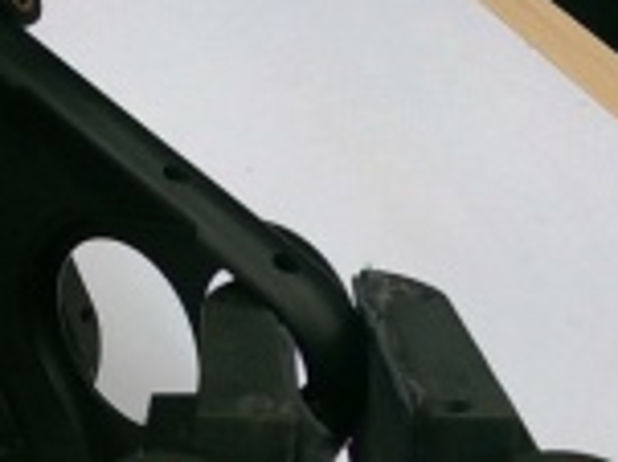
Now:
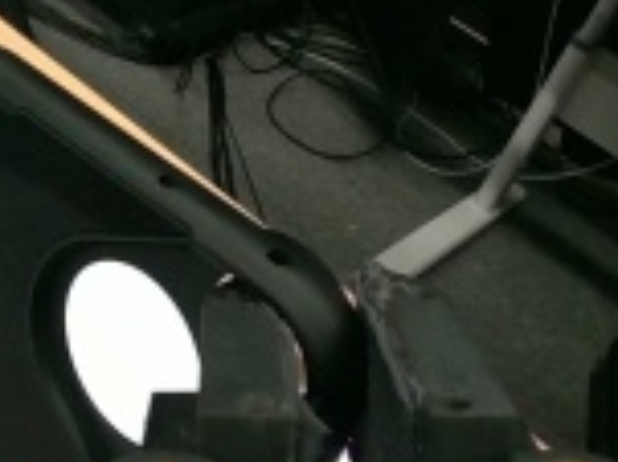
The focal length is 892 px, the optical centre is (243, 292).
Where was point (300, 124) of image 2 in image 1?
out of view
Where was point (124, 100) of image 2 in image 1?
hidden
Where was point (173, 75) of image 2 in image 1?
hidden
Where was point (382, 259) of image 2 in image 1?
out of view
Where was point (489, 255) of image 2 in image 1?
out of view
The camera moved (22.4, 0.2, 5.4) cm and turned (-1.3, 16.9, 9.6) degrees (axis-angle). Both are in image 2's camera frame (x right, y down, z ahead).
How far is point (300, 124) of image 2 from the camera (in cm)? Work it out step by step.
Same point in image 1: out of view, so can't triangulate
Depth ~ 179.3 cm
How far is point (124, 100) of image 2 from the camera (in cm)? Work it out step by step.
Same point in image 1: hidden, so can't triangulate
Depth ~ 166.7 cm
